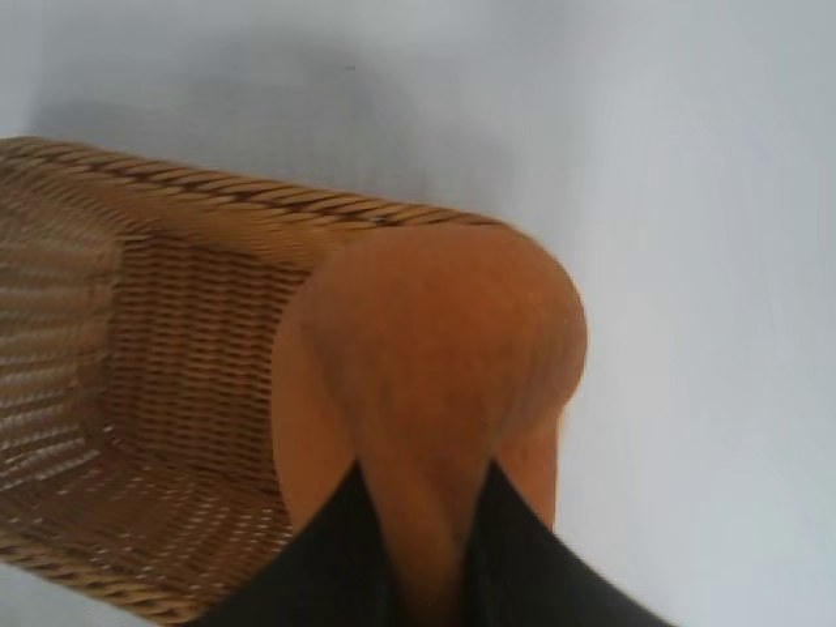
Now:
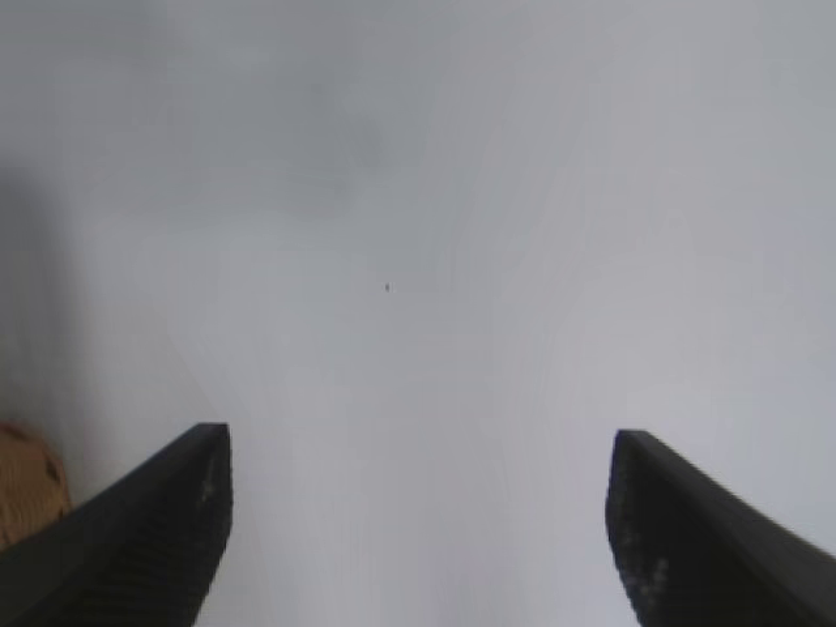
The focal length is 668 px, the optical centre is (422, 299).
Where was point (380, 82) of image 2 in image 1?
out of view
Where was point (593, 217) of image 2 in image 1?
out of view
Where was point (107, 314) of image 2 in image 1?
[602, 209]
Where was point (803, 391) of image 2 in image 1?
out of view
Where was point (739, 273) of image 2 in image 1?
out of view
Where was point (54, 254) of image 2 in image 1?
[571, 143]
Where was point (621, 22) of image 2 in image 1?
out of view
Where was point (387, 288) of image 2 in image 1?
out of view
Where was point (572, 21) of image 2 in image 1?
out of view
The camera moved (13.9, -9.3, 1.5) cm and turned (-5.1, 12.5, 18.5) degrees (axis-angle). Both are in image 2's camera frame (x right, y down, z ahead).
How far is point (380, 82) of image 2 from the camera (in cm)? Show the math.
In image 1: out of view, so can't triangulate
Depth by eye: about 30.7 cm
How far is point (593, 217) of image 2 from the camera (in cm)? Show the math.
In image 1: out of view, so can't triangulate
Depth by eye: about 30.9 cm
